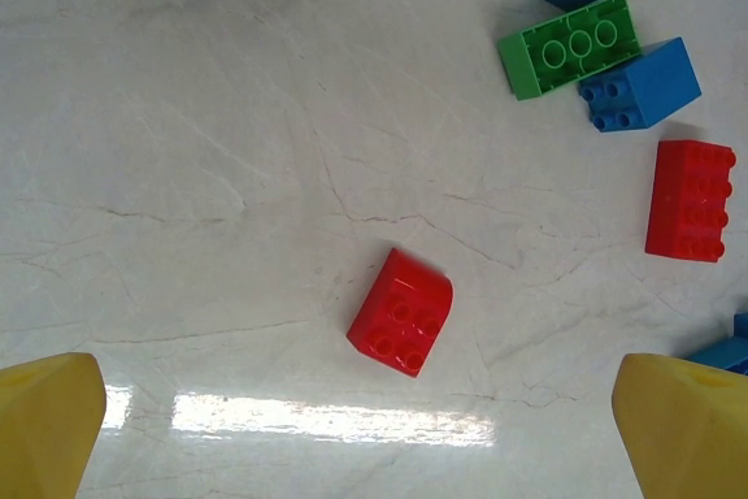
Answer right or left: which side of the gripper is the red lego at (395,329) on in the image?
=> Right
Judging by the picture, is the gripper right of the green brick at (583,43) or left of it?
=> Left
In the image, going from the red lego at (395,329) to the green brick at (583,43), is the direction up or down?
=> Up
